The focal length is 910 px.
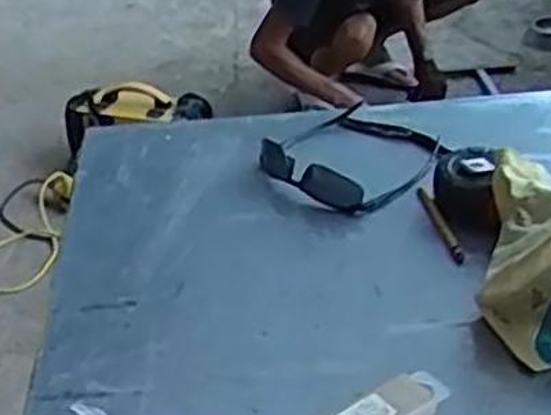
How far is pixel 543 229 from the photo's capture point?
739 mm

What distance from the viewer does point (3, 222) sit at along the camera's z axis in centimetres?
224.9

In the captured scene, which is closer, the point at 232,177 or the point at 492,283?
the point at 492,283

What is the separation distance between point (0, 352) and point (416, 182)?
1.23 m

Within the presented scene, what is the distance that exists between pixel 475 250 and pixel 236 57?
2.17 metres

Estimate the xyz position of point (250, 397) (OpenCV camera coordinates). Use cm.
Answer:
(-1.9, 13.9, 66.2)

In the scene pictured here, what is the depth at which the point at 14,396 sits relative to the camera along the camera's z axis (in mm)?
1769

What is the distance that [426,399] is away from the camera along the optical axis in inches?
25.08

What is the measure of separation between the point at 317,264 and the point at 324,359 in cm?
12.1

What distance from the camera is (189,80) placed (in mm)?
2919

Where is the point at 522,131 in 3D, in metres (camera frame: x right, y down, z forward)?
(0.263, -0.080, 0.982)

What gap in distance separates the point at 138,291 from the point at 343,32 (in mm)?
1736

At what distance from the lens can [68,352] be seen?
2.308ft

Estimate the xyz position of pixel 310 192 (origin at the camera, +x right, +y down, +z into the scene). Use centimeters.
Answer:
(3.3, -1.4, 86.8)

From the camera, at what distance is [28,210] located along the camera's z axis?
7.428ft

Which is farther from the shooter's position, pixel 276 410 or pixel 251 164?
pixel 251 164

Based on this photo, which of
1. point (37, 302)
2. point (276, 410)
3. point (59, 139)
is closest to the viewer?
point (276, 410)

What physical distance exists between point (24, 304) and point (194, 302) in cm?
125.2

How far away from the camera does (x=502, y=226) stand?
2.558 feet

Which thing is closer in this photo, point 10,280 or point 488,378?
point 488,378

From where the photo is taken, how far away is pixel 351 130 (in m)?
0.98

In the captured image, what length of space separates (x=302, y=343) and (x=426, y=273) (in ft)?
0.48

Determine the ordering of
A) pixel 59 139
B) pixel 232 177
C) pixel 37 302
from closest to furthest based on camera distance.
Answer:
pixel 232 177, pixel 37 302, pixel 59 139
